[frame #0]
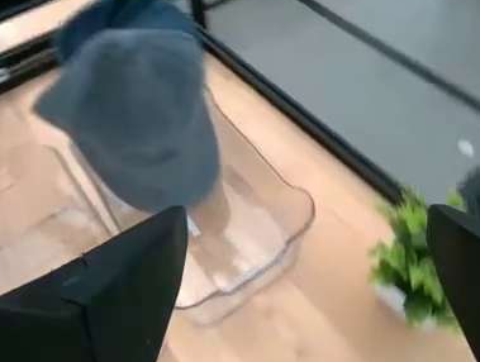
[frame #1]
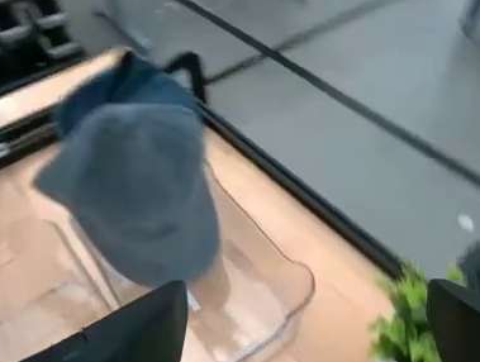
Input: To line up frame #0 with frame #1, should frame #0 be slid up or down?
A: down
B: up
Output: A
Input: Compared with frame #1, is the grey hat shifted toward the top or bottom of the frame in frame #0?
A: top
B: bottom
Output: A
